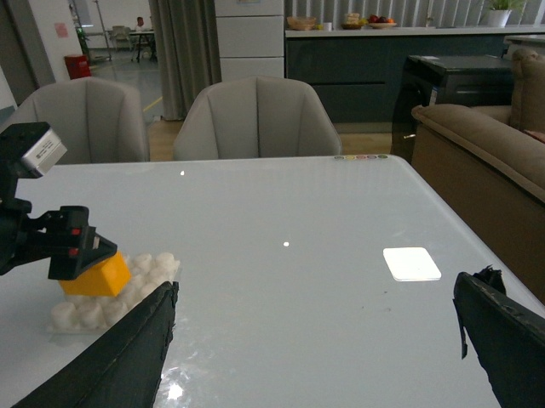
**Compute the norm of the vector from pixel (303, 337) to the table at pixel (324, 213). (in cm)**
29.2 centimetres

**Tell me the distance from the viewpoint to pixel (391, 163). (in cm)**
84.4 centimetres

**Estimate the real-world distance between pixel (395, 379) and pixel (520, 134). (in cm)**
116.9 centimetres

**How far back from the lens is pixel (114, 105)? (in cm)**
99.0 centimetres

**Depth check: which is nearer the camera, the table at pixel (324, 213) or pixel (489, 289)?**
pixel (489, 289)

